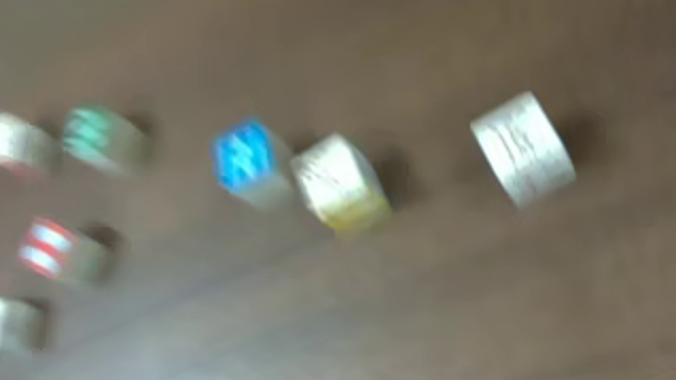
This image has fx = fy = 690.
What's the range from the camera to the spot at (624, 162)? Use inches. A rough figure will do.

12in

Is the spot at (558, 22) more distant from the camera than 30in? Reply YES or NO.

NO

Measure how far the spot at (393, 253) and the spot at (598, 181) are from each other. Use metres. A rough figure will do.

0.10m

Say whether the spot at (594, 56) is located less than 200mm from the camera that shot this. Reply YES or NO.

NO

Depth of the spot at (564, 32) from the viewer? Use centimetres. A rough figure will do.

34cm

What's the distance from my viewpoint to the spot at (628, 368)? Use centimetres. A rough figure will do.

28cm

